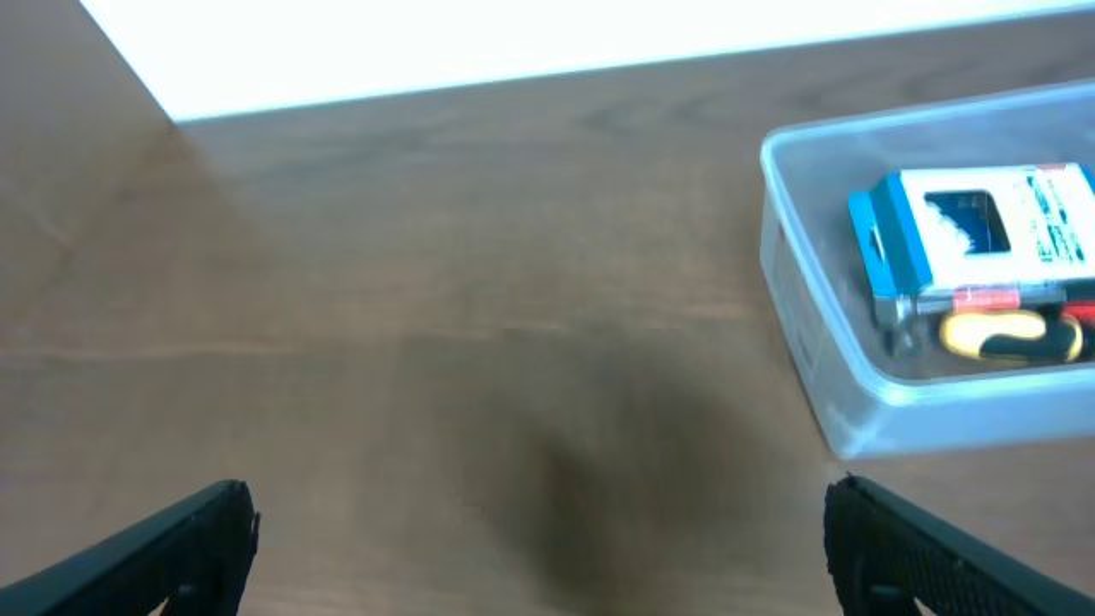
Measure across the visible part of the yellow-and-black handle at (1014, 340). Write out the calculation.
Real size ≈ 2.8 cm
Opposite edges: (1014, 360), (1016, 310)
Apparent size = √((1016 - 1014)² + (360 - 310)²) = 50 px
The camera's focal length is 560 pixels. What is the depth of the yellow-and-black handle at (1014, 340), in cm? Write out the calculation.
Distance = focal length × real size / apparent size = 560 × 2.8 / 50 = 31.4 cm
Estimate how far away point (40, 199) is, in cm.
51.7
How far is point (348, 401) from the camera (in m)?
0.39
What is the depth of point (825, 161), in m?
0.35
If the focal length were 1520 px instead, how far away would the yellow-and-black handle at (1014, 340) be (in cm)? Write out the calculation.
Distance = focal length × real size / apparent size = 1520 × 2.8 / 50 = 85.1 cm
